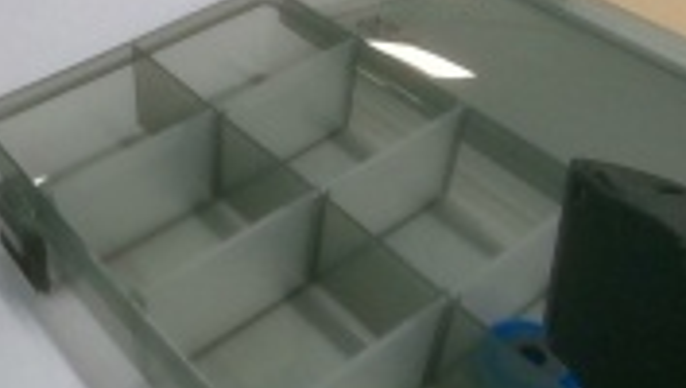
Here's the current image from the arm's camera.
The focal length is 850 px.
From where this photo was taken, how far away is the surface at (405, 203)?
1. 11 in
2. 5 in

1. 11 in

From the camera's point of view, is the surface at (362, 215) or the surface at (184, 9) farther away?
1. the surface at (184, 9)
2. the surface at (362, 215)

1. the surface at (184, 9)

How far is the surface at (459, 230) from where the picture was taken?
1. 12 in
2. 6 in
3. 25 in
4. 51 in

1. 12 in

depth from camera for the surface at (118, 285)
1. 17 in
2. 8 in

2. 8 in

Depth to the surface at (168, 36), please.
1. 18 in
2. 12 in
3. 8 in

2. 12 in

